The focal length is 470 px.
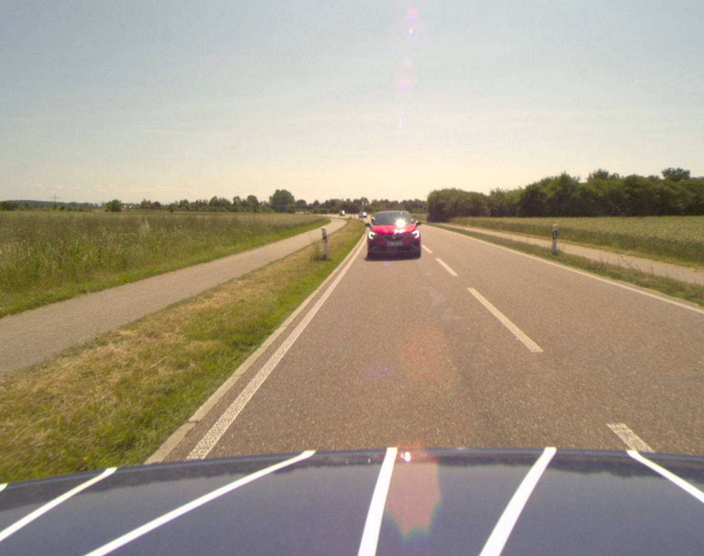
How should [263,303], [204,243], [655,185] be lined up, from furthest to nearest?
[655,185], [204,243], [263,303]

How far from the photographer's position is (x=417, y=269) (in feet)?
43.4

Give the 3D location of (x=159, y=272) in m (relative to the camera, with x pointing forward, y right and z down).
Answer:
(15.81, -6.10, -0.26)

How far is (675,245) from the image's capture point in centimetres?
1806

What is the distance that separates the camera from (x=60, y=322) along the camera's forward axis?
961 centimetres

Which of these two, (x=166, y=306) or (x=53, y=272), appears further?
(x=53, y=272)

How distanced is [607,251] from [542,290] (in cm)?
1498

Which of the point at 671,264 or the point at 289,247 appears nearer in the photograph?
the point at 671,264

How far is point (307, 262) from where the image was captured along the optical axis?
16.2 meters

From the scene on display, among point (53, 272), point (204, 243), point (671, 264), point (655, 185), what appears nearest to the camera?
point (53, 272)

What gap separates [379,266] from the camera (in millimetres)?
14279

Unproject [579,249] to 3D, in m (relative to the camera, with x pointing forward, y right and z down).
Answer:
(23.08, 11.77, -1.46)

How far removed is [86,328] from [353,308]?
4.74 meters

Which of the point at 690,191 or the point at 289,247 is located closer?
the point at 289,247

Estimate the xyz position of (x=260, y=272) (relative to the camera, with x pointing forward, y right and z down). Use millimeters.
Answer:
(14869, -2740, -222)

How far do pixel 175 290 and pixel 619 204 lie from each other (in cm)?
7297

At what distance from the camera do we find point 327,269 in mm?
13907

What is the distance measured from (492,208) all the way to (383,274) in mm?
65114

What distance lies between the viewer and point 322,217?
73.0 metres

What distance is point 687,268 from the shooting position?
15600 millimetres

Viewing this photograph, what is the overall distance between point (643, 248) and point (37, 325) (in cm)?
2197

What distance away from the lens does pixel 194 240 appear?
23168 millimetres

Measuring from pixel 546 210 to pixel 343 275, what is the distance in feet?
214
